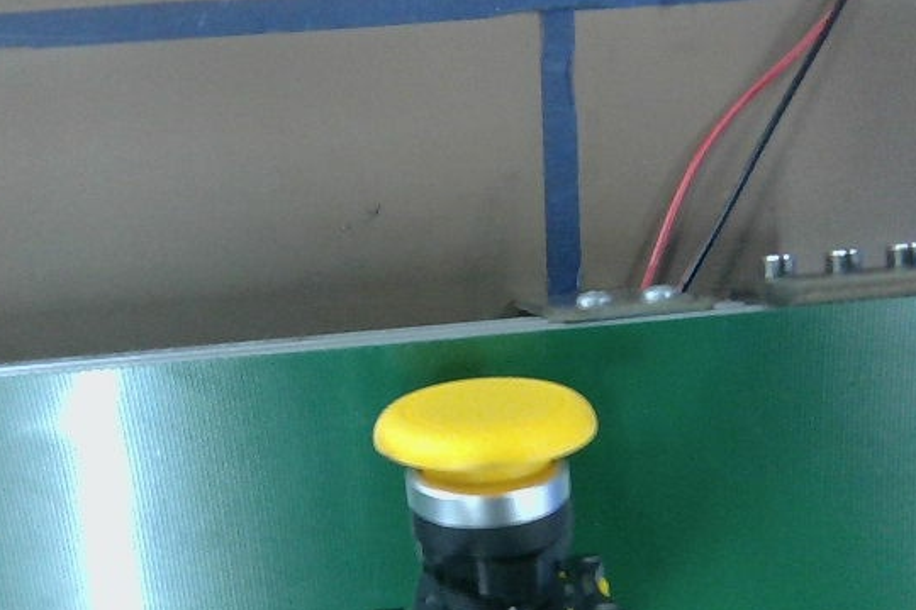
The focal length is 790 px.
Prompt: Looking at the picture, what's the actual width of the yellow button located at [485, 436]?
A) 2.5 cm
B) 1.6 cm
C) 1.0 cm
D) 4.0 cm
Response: D) 4.0 cm

